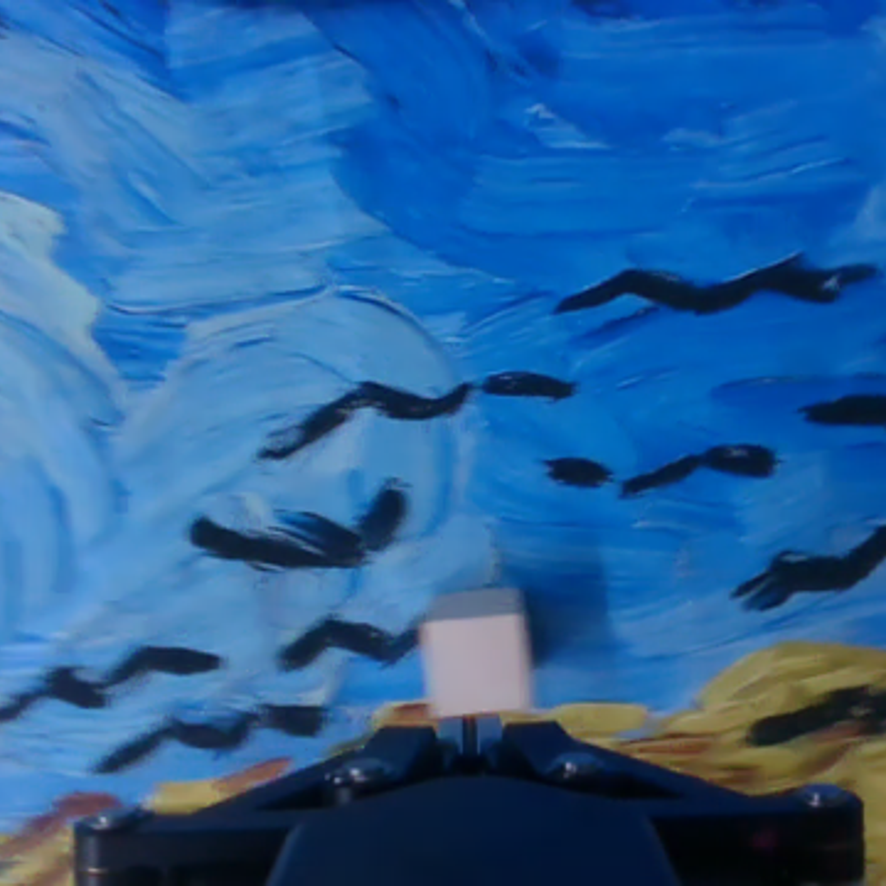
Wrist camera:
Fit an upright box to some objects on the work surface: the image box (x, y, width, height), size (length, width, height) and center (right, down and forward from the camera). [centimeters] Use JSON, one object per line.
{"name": "white cube", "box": [421, 588, 111, 131], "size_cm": [3.3, 3.1, 3.0], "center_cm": [1.1, 6.1, 34.2]}

